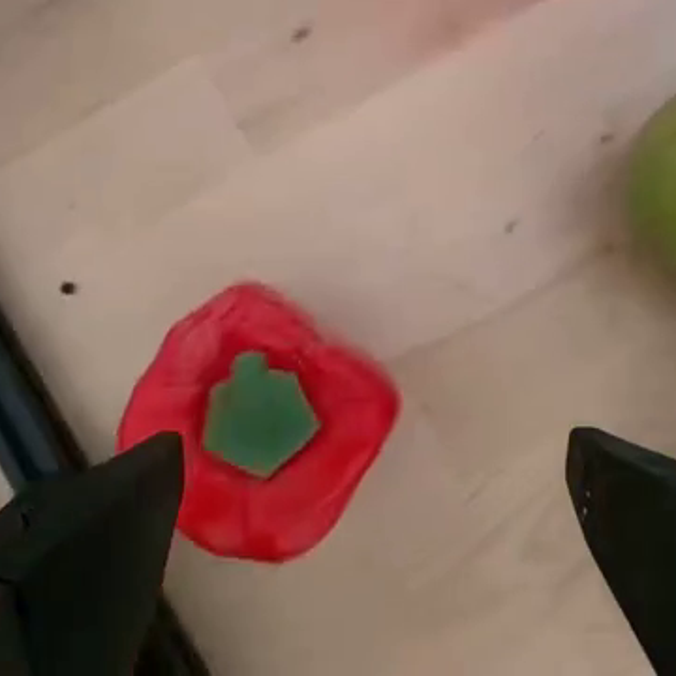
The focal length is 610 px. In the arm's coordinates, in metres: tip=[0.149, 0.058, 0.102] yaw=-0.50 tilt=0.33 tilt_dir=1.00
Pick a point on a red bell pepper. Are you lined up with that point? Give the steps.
Red bell pepper: at (258, 442)
Going straight down, the gripper lands at: (356, 418)
Gap right in the picture ≈ -0.024 m
Gap up in the picture ≈ -0.005 m
Picture right, in the arm's axes = (cos(yaw), sin(yaw)) = (cos(-0.50), sin(-0.50)) = (0.878, -0.479)
Picture up, in the arm's axes = (-sin(yaw), cos(yaw)) = (0.479, 0.878)
Move = gap right × picture right + gap up × picture up = -0.024 × (0.878, -0.479) + (-0.005) × (0.479, 0.878) = (-0.023, 0.007) m
Goal = tip + move = (0.149, 0.058) + (-0.023, 0.007) = (0.126, 0.065) m
Length of the move = √((-0.023)² + 0.007²) = 0.024 m
Lined up (within 0.02 m)? 0.024 ≥ 0.02, so no
